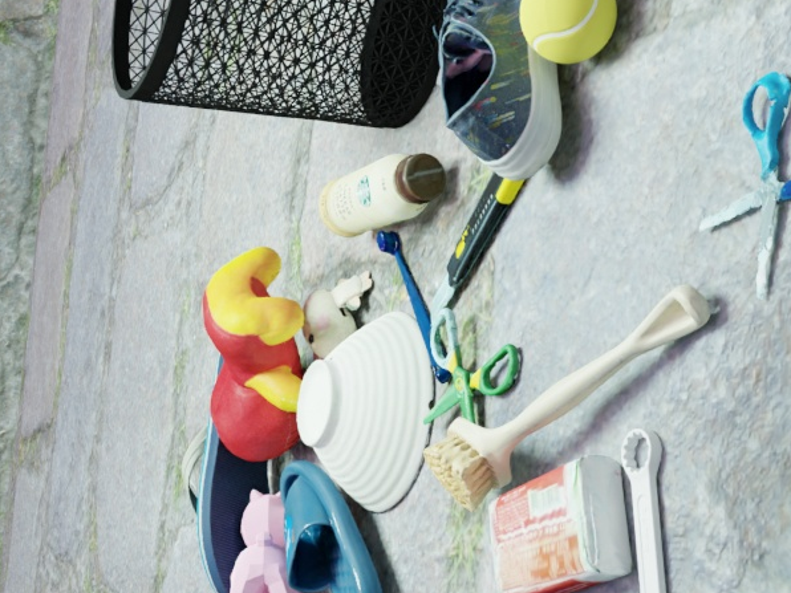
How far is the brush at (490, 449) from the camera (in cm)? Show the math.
Edge pixels: (441, 486), (689, 285)
Real size across the view ≈ 20.8 cm
Apparent size = sqrt((689 - 441)^2 + (486 - 285)^2) = 319 px
Focal length ≈ 1220 px
Distance = focal length * real size / apparent size = 1220 * 20.8 / 319 = 79.5 cm
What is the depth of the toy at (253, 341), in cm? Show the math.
Edge pixels: (253, 247), (253, 462)
Real size across the view ≈ 20.7 cm
Apparent size = 462 - 247 = 215 px
Distance = focal length * real size / apparent size = 1220 * 20.7 / 215 = 117.5 cm
